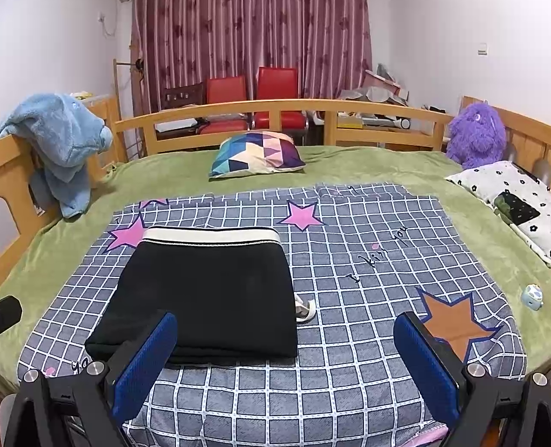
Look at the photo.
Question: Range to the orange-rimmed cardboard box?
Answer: no orange-rimmed cardboard box visible

Question: Find a purple plush toy and give the pixel.
Answer: (475, 134)

